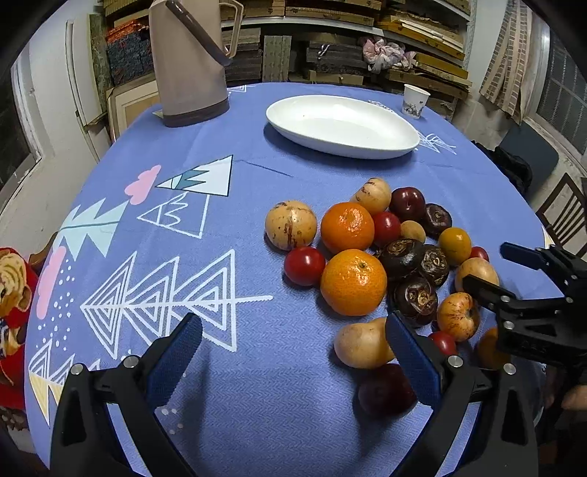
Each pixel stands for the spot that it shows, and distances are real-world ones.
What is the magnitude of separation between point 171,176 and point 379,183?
0.261 m

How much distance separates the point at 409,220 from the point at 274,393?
0.619 ft

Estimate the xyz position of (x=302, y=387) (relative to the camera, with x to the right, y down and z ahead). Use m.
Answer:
(0.005, 0.092, 0.131)

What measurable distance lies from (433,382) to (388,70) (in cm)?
154.8

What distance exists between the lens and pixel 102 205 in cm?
22.6

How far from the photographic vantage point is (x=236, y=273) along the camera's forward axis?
18.3 centimetres

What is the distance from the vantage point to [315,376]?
13.5cm

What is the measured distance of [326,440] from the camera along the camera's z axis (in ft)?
0.351

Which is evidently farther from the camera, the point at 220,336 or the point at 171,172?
the point at 171,172

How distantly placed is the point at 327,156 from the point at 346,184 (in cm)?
6.6

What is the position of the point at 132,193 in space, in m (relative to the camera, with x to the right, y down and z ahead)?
(-0.221, -0.078, 0.244)

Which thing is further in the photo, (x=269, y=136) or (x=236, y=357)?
(x=269, y=136)

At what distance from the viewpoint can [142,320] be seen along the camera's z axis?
0.489 feet

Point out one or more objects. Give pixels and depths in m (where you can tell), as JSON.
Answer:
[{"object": "chair", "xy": [561, 216]}, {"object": "tall beige thermos jug", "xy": [186, 62]}, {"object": "empty white plate", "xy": [341, 124], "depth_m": 0.362}, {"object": "red bear-print cloth", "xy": [11, 294]}, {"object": "paper cup", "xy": [415, 99], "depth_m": 0.422}]

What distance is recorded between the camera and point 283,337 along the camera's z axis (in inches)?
6.00

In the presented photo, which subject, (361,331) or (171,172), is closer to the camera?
(361,331)

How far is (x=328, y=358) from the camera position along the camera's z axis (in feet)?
0.470

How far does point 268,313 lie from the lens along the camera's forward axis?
0.534 ft
